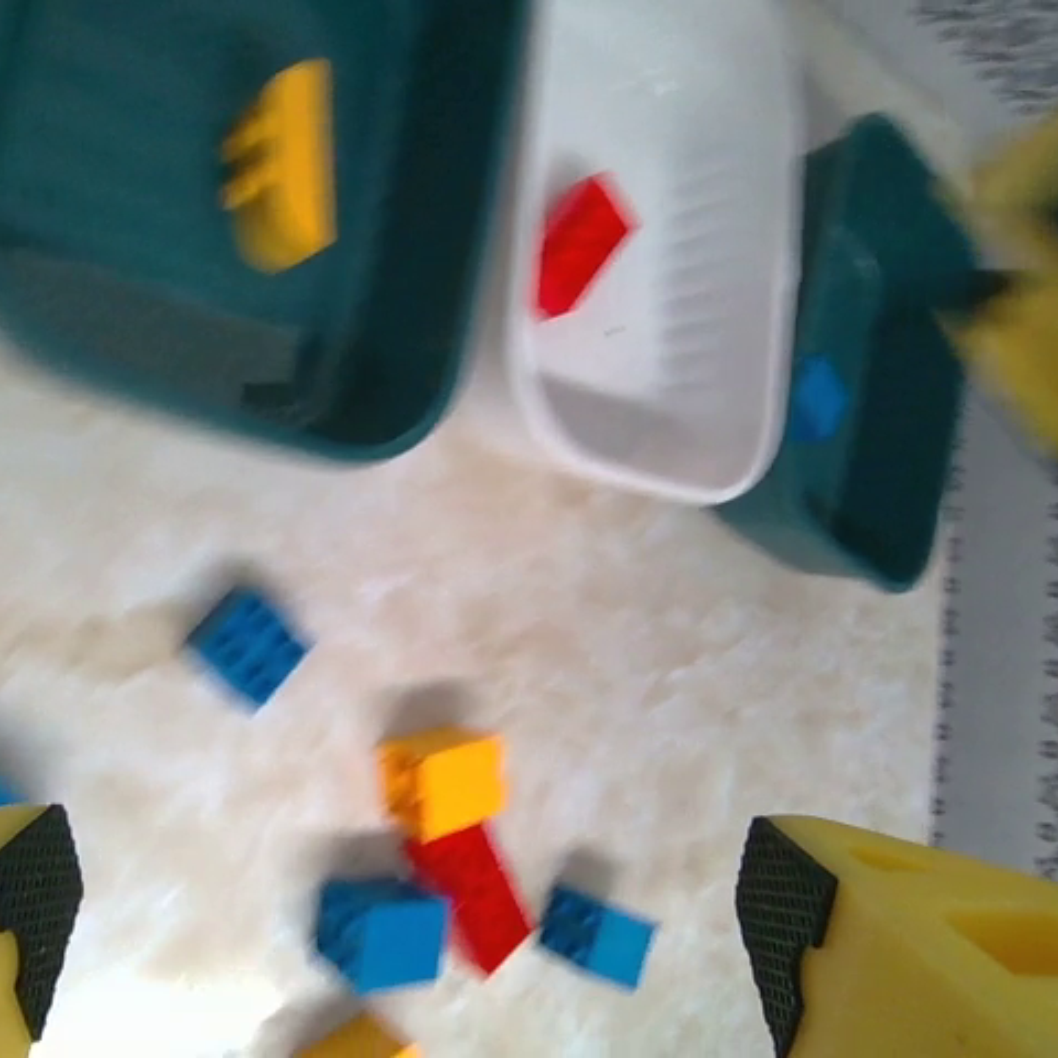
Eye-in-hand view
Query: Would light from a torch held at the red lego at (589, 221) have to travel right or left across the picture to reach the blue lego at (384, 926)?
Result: left
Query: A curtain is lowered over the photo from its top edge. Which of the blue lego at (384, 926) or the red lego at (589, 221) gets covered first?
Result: the red lego
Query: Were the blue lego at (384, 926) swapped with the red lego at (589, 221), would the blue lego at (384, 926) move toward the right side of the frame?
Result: yes
